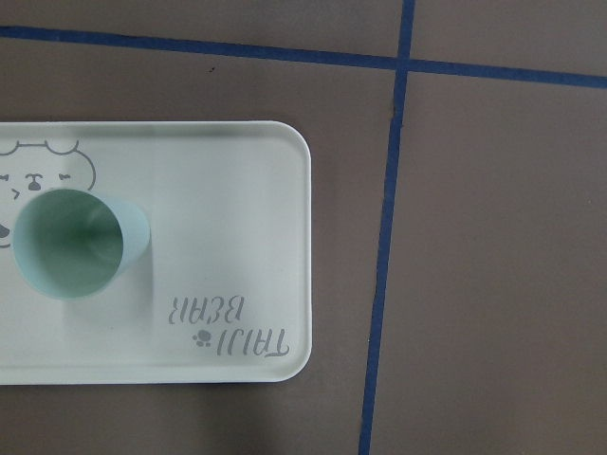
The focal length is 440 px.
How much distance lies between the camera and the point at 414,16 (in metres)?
0.36

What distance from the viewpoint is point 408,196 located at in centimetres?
37.7

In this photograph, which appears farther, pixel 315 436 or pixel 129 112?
pixel 315 436

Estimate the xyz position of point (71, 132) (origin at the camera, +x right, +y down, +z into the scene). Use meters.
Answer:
(-0.194, -0.078, 0.364)

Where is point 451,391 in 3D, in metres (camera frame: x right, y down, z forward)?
(0.132, 0.149, 0.393)

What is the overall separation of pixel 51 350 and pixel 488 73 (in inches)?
17.48

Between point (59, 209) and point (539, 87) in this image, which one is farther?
point (539, 87)

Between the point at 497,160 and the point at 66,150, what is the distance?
36.4cm

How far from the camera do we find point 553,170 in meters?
0.38

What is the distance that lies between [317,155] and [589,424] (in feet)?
1.14

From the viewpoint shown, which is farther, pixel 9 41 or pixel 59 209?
pixel 9 41

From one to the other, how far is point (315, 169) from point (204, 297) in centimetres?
14.6

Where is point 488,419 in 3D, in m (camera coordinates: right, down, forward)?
(0.166, 0.175, 0.396)

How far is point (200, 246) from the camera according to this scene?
1.235 ft

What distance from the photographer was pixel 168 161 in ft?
1.21

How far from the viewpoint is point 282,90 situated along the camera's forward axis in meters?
0.37

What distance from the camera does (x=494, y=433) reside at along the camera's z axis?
397mm

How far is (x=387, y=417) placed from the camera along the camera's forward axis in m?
0.39

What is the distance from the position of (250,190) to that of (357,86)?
124 mm

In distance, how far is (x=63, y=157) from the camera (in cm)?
36.7

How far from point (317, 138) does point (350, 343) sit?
181 millimetres
